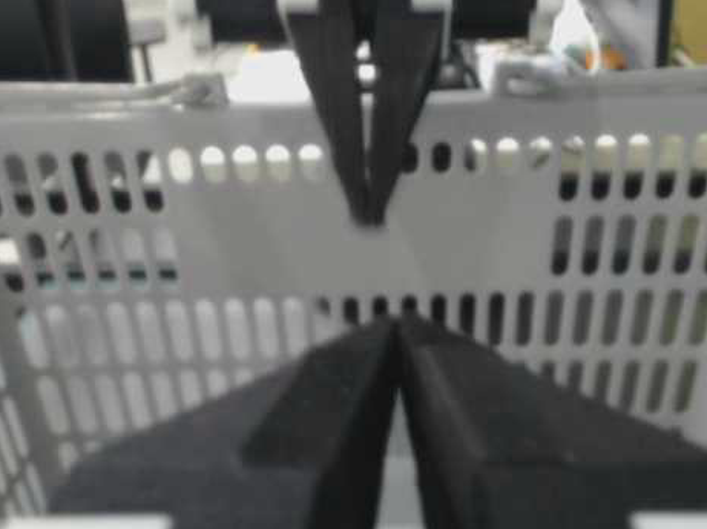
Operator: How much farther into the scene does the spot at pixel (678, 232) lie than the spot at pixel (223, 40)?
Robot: 10 cm.
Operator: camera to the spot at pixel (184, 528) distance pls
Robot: 8 cm.
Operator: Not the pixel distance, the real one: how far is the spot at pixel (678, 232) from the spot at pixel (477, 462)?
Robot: 37 cm.
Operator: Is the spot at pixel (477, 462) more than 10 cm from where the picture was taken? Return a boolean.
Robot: False
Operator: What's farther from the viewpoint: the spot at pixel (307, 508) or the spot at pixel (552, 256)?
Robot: The spot at pixel (552, 256).
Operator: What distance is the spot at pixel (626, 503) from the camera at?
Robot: 8 cm.
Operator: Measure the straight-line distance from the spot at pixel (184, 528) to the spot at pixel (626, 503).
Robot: 4 cm.
